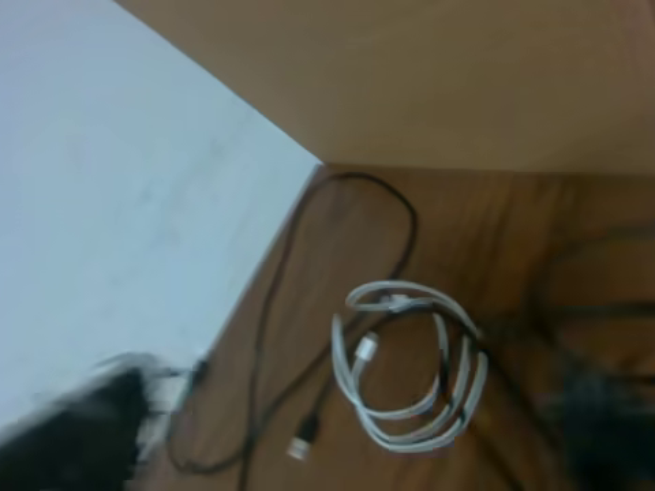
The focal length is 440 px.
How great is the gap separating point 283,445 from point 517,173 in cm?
30.2

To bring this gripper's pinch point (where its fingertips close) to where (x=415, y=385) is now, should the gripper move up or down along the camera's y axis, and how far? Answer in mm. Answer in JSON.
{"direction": "down", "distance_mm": 68}

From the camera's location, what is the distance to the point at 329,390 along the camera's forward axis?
0.378m

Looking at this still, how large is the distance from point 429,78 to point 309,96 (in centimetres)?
14.9

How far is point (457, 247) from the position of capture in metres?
0.359

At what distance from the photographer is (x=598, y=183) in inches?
11.86

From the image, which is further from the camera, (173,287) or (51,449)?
(173,287)

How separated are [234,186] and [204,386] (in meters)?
0.234

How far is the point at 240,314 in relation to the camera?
21.05 inches

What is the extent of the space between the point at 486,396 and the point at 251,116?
396mm

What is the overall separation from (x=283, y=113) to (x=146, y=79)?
14.3 cm

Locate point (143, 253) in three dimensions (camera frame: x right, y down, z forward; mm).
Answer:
(-196, 8, 480)

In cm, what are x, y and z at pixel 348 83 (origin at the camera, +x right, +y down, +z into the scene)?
(1.8, -13.4, 36.6)

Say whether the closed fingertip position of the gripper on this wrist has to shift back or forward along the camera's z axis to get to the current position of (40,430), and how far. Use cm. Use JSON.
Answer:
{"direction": "back", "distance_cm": 2.7}

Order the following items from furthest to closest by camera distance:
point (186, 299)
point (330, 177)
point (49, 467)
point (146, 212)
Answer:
1. point (330, 177)
2. point (186, 299)
3. point (146, 212)
4. point (49, 467)

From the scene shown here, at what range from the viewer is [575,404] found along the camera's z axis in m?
0.088

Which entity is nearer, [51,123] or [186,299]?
[51,123]

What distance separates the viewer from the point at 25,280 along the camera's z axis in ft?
1.386

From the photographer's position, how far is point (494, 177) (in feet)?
1.207

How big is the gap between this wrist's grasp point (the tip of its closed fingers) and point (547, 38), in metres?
0.221

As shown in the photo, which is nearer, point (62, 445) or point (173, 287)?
point (62, 445)

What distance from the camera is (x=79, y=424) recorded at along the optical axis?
0.075 metres

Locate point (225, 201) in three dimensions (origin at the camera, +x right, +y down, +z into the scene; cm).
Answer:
(-11.8, -5.2, 52.2)

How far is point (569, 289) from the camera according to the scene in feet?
0.914

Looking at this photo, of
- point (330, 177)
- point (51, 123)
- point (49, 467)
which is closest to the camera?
point (49, 467)

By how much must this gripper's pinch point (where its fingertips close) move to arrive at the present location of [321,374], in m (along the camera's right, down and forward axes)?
(-0.008, 0.080, 0.300)

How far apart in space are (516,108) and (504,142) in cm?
4.6
